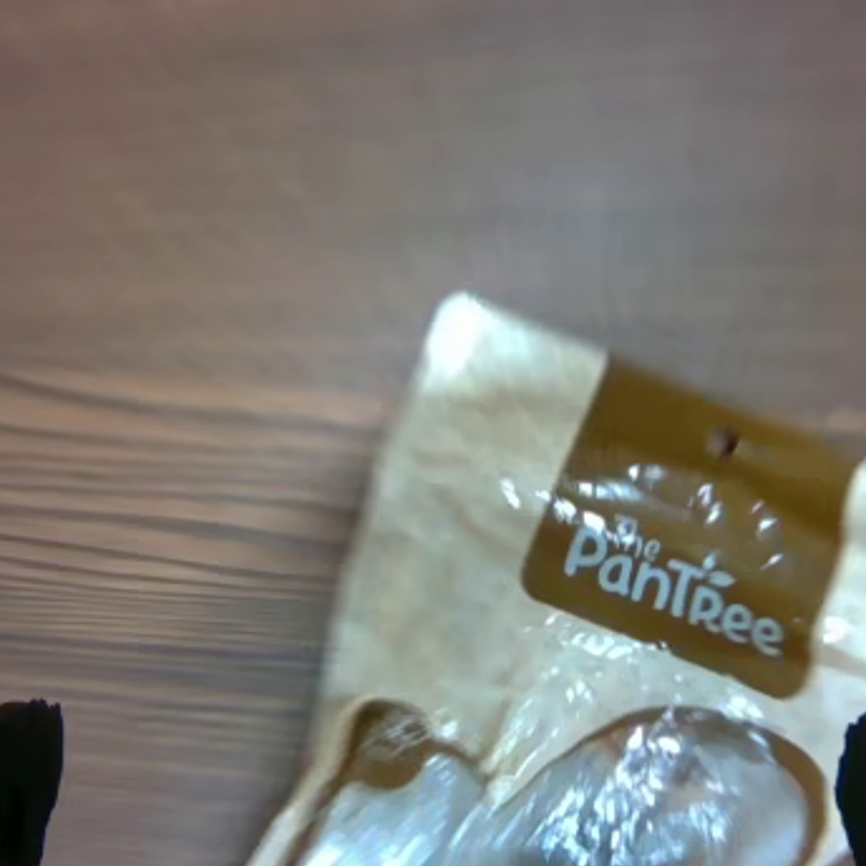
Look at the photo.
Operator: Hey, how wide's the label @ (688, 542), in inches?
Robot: Approx. 2.7 in.
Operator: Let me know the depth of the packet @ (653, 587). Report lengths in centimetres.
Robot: Approx. 19.1 cm.
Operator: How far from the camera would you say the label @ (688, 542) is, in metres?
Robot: Approx. 0.196 m.
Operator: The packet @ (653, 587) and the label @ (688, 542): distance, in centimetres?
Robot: Approx. 1.5 cm.
